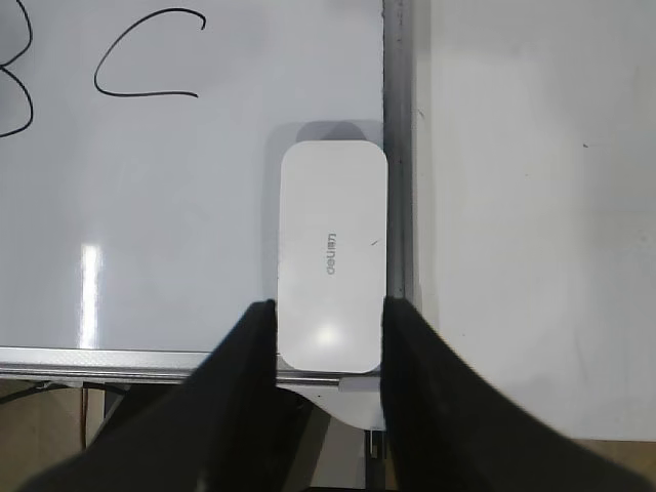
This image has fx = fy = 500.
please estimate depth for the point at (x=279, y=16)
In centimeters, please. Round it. Approx. 32 cm.
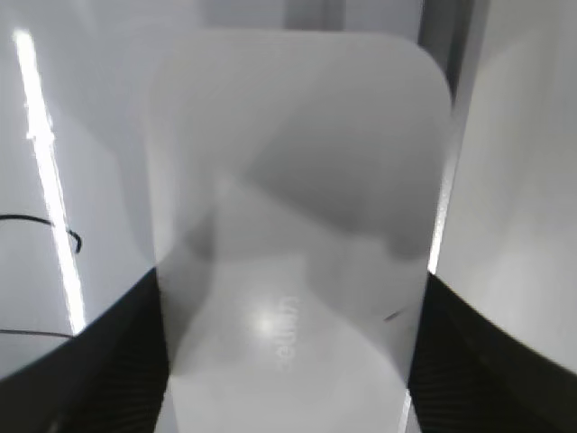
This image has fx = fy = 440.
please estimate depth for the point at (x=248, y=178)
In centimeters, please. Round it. Approx. 10 cm.
